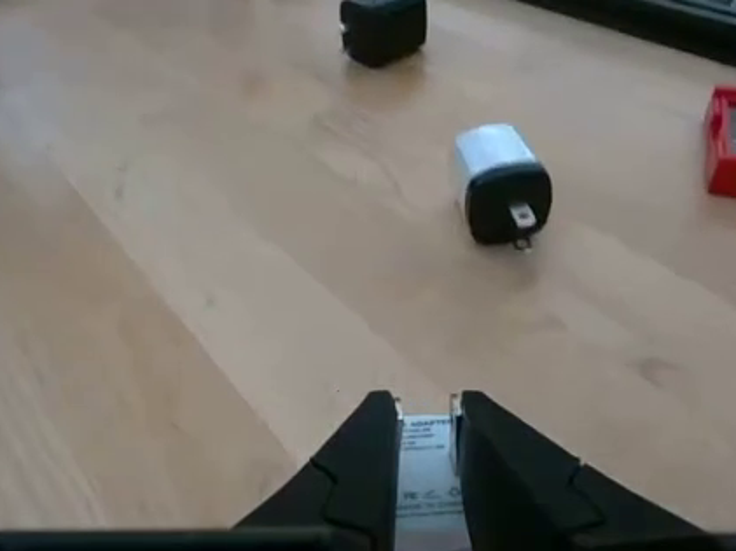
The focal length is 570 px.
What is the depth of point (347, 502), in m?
0.064
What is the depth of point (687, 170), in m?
0.235
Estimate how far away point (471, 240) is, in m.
0.212
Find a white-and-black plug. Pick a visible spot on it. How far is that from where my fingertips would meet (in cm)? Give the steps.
Where the fingertips would meet: at (425, 416), depth ~ 10.9 cm
White-and-black plug: at (504, 181), depth ~ 19.1 cm
Ahead = object depth - fingertip depth = 19.1 - 10.9 = 8.2 cm
Right of the fingertips ~ 3.5 cm
Down from the fingertips ~ -6.5 cm
Total distance = sqrt(ahead**2 + right**2 + down**2) = sqrt(8.2**2 + 3.5**2 + (-6.5)**2) = 11.0 cm
